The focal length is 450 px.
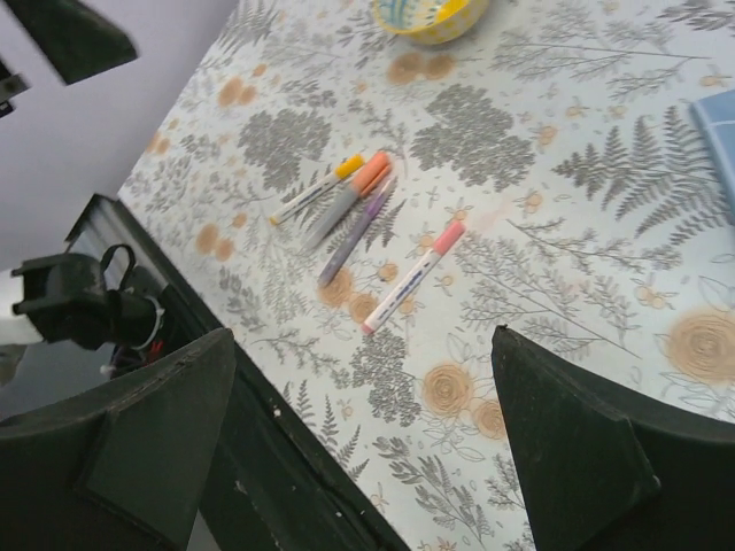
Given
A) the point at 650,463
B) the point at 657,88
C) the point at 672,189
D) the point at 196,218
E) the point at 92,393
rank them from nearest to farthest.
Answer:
the point at 650,463 → the point at 92,393 → the point at 672,189 → the point at 657,88 → the point at 196,218

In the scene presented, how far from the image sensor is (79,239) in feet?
2.39

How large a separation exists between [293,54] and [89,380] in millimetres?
508

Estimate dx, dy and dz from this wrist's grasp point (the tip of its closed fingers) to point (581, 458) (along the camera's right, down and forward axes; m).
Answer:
(0.043, 0.015, -0.063)

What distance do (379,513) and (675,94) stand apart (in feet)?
1.25

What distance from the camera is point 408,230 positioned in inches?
16.00

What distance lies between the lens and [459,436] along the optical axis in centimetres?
33.3

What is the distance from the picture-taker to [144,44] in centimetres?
65.8

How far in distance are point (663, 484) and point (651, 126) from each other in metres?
0.34

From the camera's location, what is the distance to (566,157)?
0.35 meters

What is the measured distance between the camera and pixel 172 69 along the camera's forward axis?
70.1 cm

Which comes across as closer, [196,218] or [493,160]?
[493,160]

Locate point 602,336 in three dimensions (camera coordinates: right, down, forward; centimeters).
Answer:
(15.9, 3.8, 30.3)

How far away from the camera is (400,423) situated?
1.180 ft

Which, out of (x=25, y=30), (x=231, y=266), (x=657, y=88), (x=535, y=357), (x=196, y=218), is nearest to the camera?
(x=535, y=357)

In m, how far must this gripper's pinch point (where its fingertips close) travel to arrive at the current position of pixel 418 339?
0.23

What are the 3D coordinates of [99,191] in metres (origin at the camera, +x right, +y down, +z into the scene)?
(-0.437, -0.146, 0.727)

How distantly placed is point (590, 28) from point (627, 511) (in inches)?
16.27

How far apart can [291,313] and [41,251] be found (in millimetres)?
532

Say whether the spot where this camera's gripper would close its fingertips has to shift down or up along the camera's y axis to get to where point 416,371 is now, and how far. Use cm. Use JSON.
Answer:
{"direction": "down", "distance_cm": 5.4}

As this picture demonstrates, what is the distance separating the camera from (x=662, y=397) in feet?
0.91

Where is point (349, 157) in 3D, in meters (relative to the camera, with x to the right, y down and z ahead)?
(-0.019, -0.127, 0.468)

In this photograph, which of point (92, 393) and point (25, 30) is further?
point (25, 30)

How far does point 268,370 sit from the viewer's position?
1.461ft

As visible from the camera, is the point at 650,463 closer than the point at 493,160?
Yes

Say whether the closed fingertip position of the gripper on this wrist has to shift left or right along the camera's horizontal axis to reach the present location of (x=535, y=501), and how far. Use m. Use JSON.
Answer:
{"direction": "right", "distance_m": 0.043}

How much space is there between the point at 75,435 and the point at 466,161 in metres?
0.38
